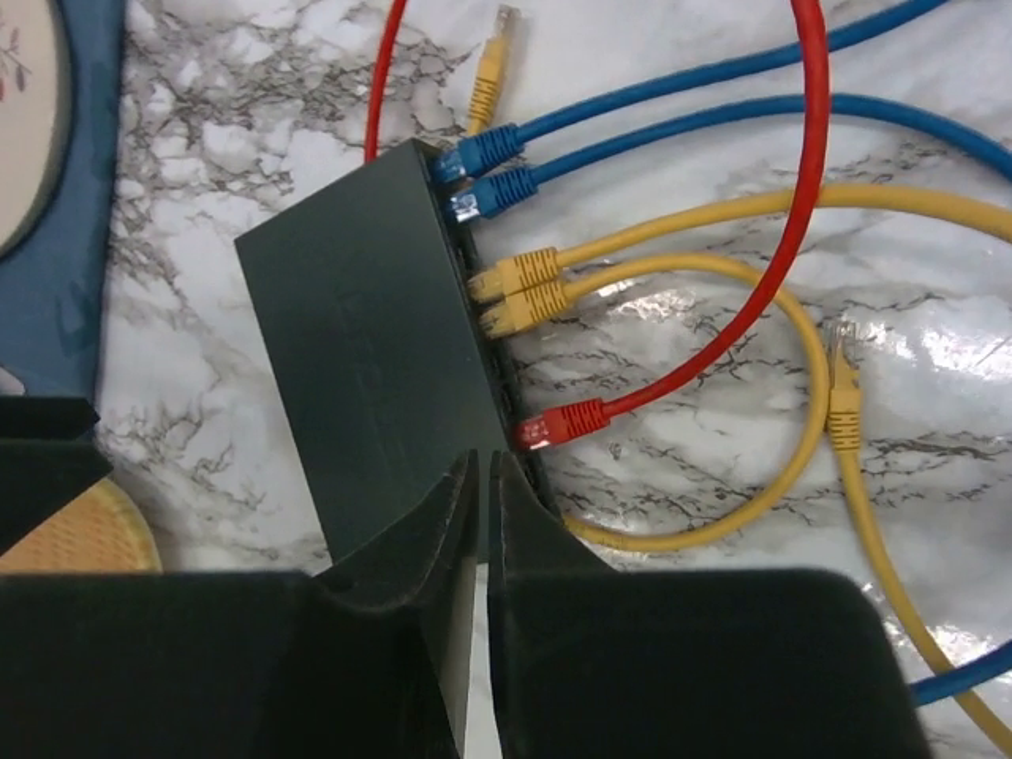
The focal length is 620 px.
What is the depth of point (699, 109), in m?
0.222
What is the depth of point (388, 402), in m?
0.241
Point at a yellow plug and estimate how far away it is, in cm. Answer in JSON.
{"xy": [535, 268], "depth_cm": 22.1}
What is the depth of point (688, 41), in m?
0.223
